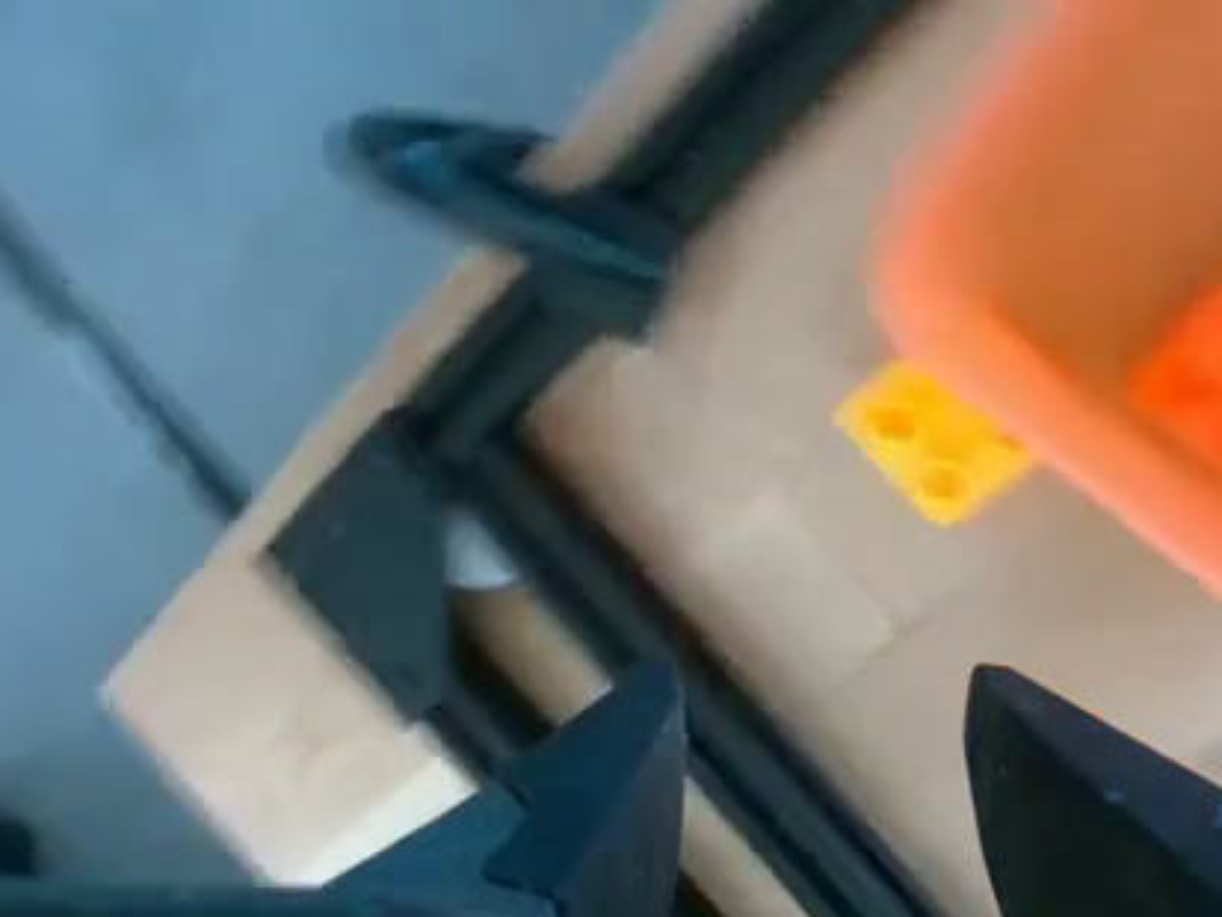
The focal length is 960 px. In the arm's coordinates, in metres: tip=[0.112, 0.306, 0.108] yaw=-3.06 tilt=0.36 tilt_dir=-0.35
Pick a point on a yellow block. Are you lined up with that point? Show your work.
Yellow block: at (933, 442)
Where the gripper would land: (947, 532)
Error right in the picture ≈ -0.001 m
Error up in the picture ≈ 0.022 m
Picture right, in the arm's axes = (cos(yaw), sin(yaw)) = (cos(-3.06), sin(-3.06)) = (-0.997, -0.082)
Picture up, in the arm's axes = (-sin(yaw), cos(yaw)) = (0.082, -0.997)
Move = error right × picture right + error up × picture up = -0.001 × (-0.997, -0.082) + 0.022 × (0.082, -0.997) = (0.003, -0.022) m
New position = tip + move = (0.112, 0.306) + (0.003, -0.022) = (0.115, 0.284) m
Length of the move = √(0.003² + (-0.022)²) = 0.022 m
Lined up (within 0.02 m)? 0.022 ≥ 0.02, so no
